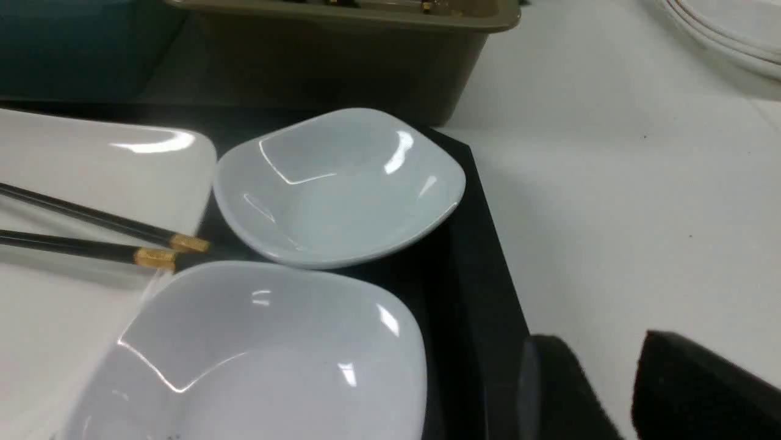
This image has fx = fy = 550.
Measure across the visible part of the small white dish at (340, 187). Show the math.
Physical size ≈ 12.5 cm
Opposite edges: (232, 228), (445, 152)
Size in the image = √((445 − 232)² + (228 − 152)²) = 226 px
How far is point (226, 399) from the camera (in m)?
0.231
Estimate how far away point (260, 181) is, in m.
0.321
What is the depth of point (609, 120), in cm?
45.1
